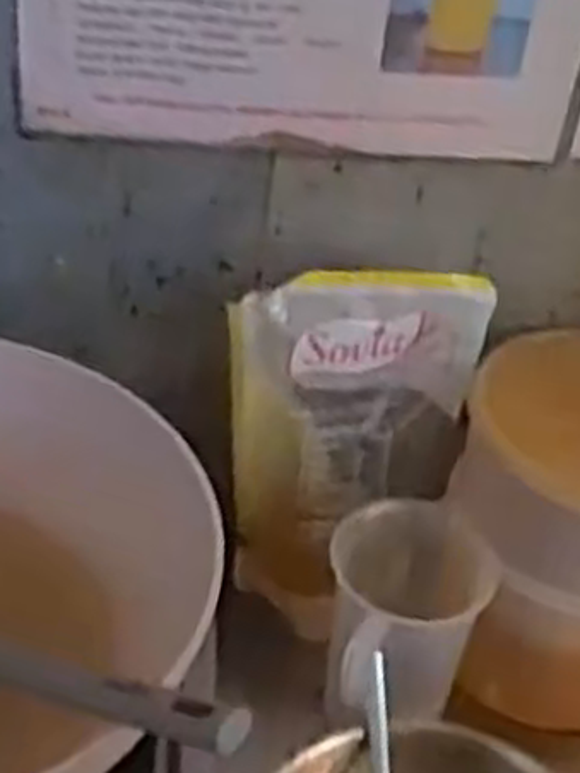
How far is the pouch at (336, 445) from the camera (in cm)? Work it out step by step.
Opposite edges: (320, 270), (320, 641)
Actual span ≈ 22.9 cm
Span in pixels = 641 - 270 = 371 px
Focal length ≈ 1220 px
Depth = focal length · actual span / span in pixels = 1220 · 22.9 / 371 = 75.3 cm
